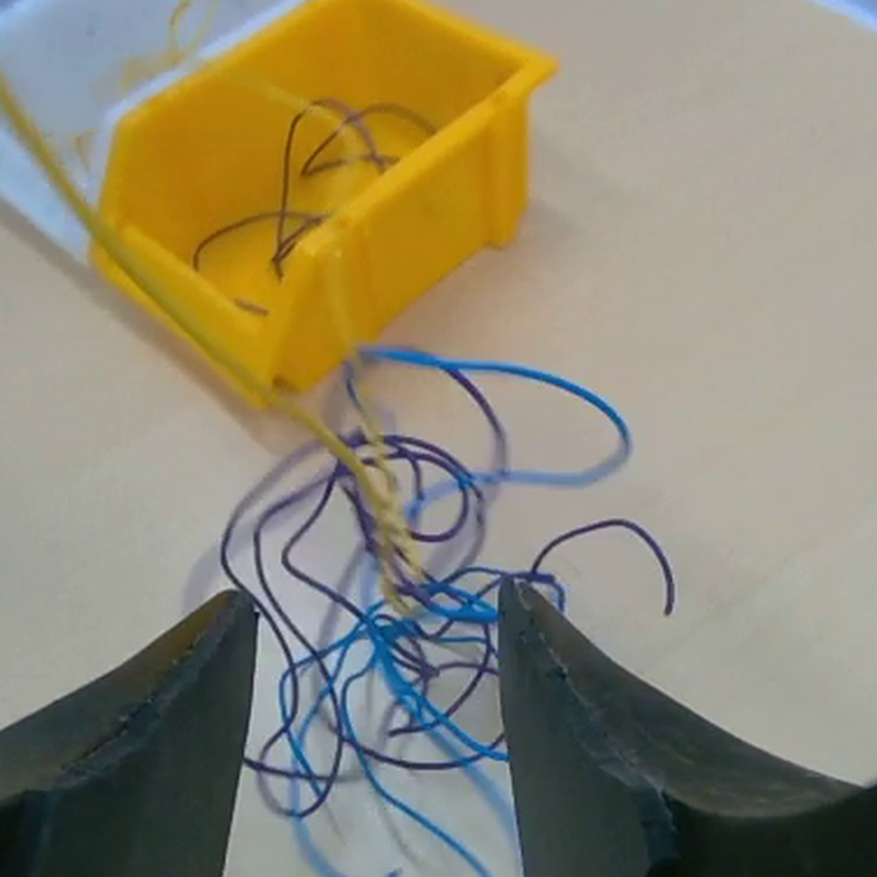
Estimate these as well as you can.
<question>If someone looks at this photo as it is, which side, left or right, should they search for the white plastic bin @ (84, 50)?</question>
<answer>left</answer>
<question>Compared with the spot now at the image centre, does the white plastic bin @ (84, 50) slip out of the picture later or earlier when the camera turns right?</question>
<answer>earlier</answer>
